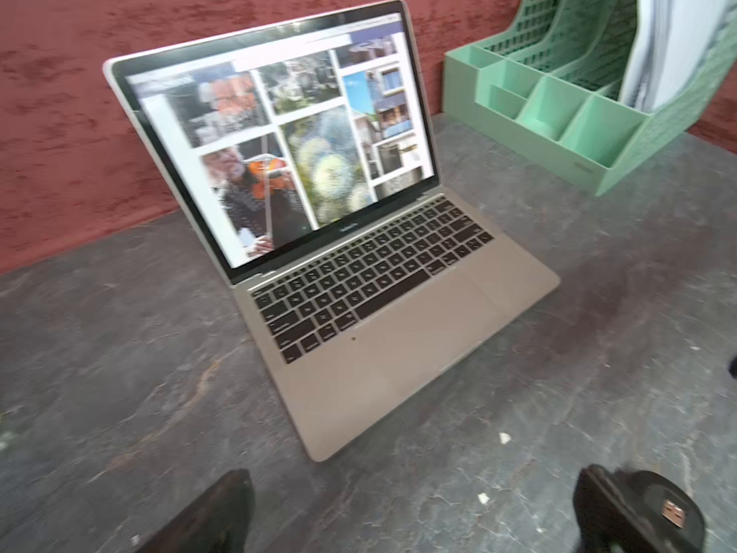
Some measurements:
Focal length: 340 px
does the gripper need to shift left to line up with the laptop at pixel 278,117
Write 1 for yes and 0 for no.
1
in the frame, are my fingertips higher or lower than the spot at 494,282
lower
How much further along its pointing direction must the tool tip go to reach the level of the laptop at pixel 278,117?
330 mm
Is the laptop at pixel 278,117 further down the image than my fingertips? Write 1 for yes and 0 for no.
0
